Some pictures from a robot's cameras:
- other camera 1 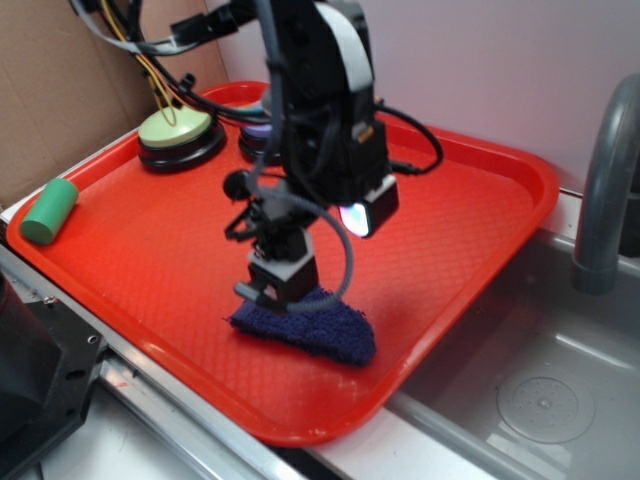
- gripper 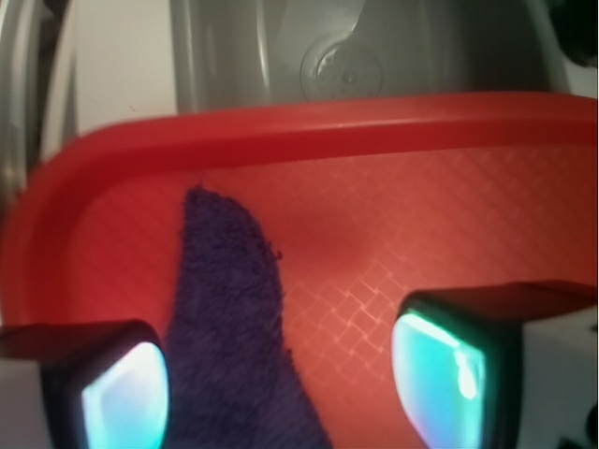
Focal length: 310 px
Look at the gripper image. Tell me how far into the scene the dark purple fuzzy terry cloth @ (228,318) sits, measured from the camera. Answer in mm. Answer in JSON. {"estimate_mm": 106}
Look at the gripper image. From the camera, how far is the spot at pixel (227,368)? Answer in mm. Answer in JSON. {"estimate_mm": 106}
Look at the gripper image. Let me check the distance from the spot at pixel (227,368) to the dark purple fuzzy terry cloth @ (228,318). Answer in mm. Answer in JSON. {"estimate_mm": 18}
